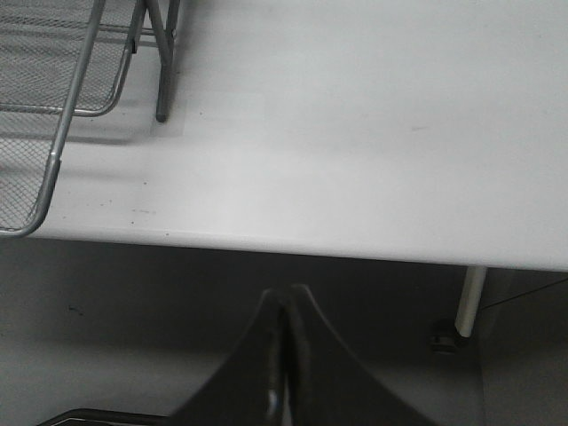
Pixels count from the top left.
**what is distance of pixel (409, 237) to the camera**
Around 37.4 cm.

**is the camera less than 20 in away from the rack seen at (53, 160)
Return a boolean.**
True

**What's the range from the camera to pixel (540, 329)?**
Around 73.8 cm.

